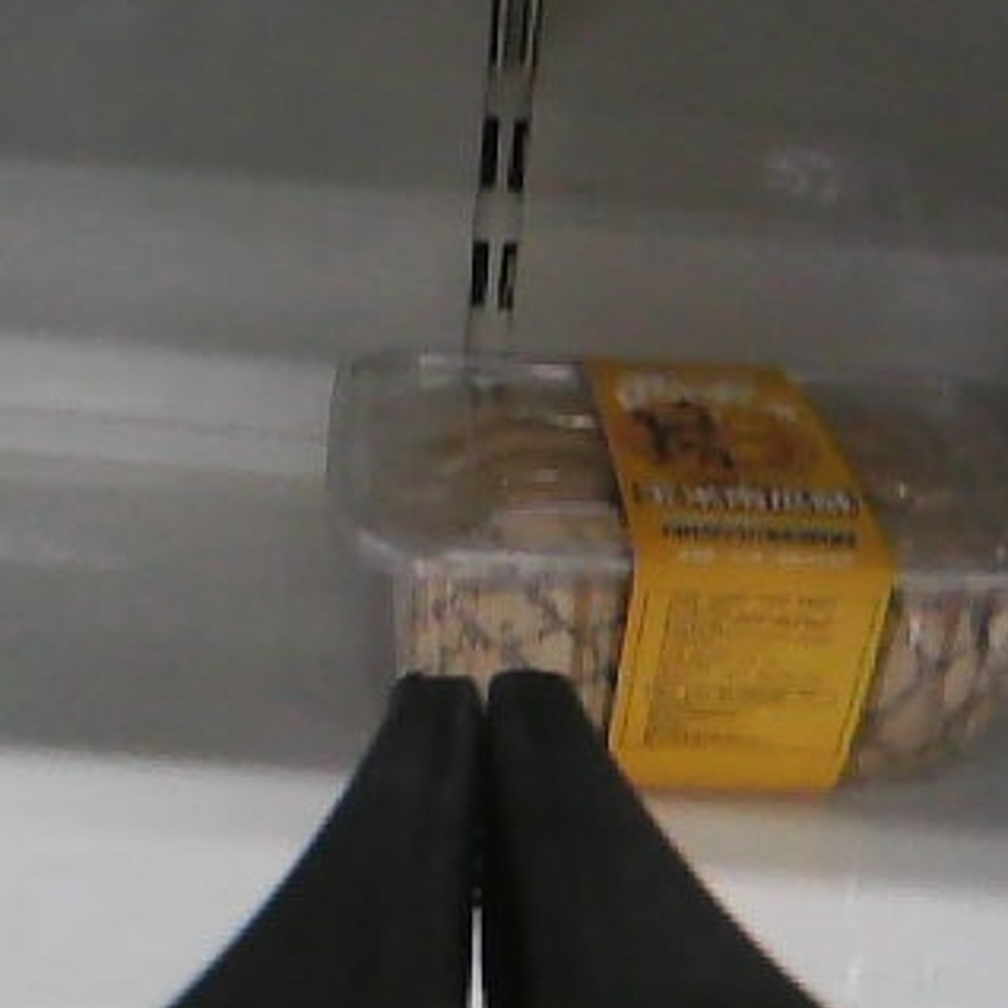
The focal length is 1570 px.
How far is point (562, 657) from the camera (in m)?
0.45
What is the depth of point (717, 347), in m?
0.63
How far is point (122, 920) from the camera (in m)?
0.41
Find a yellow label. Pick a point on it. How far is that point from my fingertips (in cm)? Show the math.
Where the fingertips would meet: at (484, 789), depth ≈ 12.0 cm
Yellow label: at (759, 591), depth ≈ 42.8 cm
Ahead = object depth - fingertip depth = 42.8 - 12.0 = 30.8 cm
Right of the fingertips ≈ 7.5 cm
Down from the fingertips ≈ 2.3 cm
Straight-line distance = √(ahead² + right² + down²) = √(30.8² + 7.5² + 2.3²) = 31.8 cm
